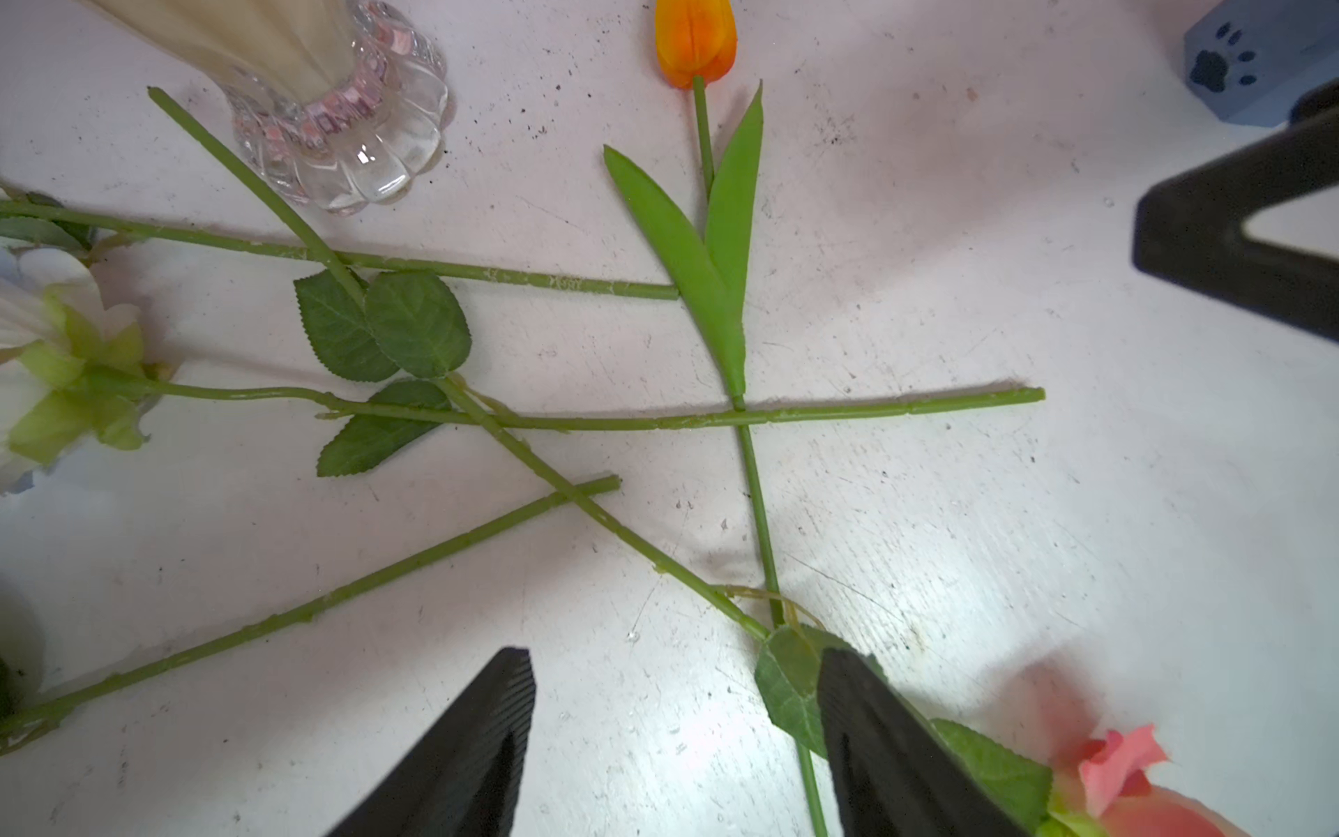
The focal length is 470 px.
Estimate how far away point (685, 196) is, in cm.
20.6
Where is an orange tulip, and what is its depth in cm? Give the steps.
Position in the image: (704, 44)
Endpoints: (655, 44), (736, 44)
Size in the image = 736 - 655 = 81 px
Actual size ≈ 3.4 cm
Depth = focal length × actual size / size in the image = 470 × 3.4 / 81 = 19.7 cm
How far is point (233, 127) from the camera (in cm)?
20.1
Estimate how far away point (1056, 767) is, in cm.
18.4
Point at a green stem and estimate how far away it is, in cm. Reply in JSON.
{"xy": [513, 518], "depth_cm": 18.7}
